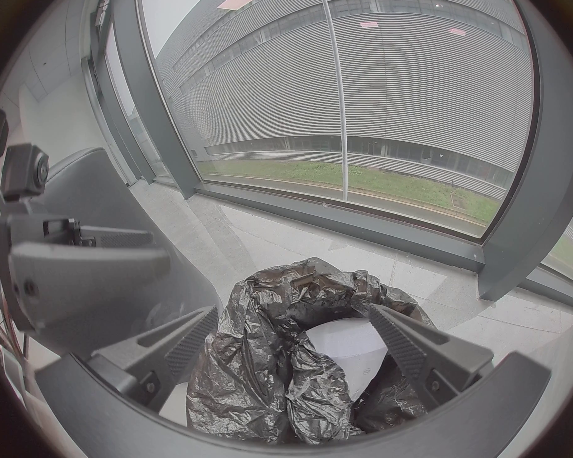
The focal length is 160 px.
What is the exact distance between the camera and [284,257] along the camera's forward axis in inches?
18.42

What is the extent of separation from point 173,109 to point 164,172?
1.033 meters

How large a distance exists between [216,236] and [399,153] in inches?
25.68

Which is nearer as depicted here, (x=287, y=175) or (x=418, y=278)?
(x=418, y=278)

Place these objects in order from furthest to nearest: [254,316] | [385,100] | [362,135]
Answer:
[362,135]
[385,100]
[254,316]

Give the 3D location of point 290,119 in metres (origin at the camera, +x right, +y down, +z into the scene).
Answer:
(0.011, -0.318, 0.414)

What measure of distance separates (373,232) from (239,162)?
593mm

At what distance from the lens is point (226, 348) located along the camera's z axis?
119mm

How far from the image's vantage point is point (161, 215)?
0.898 meters

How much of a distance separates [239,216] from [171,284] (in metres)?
0.461

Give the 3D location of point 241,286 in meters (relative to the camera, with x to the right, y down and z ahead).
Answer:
(-0.048, 0.060, 0.161)

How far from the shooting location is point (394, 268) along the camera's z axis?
35.7cm

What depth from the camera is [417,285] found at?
1.015ft

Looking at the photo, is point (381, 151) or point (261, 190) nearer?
point (381, 151)

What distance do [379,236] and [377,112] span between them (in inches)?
12.10

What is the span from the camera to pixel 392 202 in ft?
1.340

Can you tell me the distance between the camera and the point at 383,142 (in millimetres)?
322

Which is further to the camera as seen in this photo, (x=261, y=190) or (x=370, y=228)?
(x=261, y=190)

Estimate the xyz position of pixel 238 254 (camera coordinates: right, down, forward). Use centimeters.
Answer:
(-15.7, 8.3, 51.8)

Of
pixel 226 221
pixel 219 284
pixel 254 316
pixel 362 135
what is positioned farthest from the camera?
pixel 226 221

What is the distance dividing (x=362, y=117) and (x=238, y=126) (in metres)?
0.433

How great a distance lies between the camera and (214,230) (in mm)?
640

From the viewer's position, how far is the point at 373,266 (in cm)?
37.7
